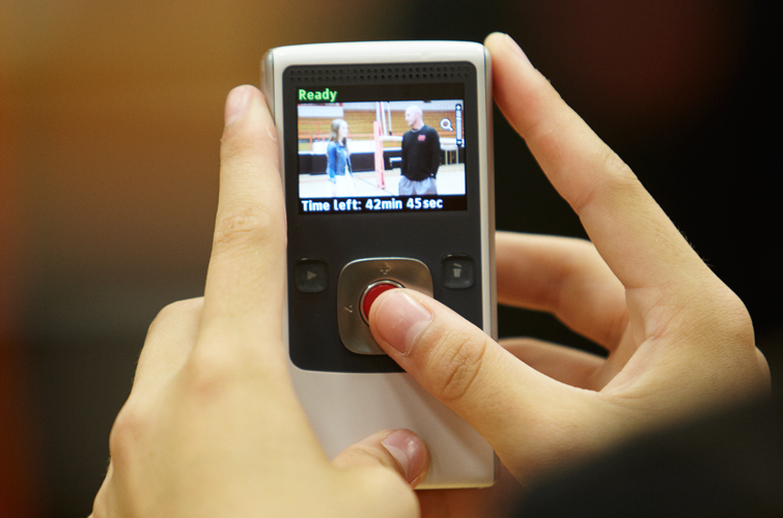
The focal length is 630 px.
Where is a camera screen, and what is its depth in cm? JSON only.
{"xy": [379, 153], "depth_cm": 15.1}
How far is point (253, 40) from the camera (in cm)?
20.4
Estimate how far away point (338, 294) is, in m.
0.149
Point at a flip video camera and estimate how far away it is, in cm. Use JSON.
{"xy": [384, 228], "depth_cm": 15.1}
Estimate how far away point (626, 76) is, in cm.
21.3
